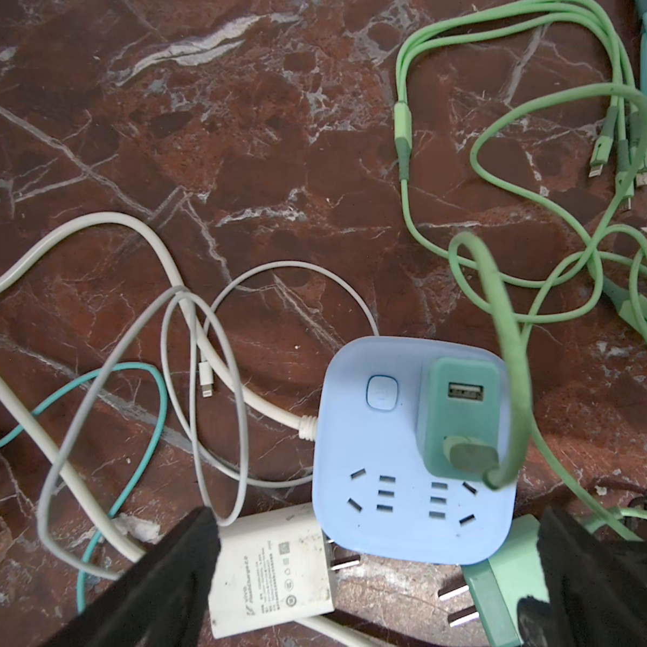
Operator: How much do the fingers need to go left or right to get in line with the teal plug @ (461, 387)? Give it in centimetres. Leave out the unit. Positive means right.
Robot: 3.2
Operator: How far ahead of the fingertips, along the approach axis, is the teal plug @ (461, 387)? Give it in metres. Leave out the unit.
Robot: 0.046
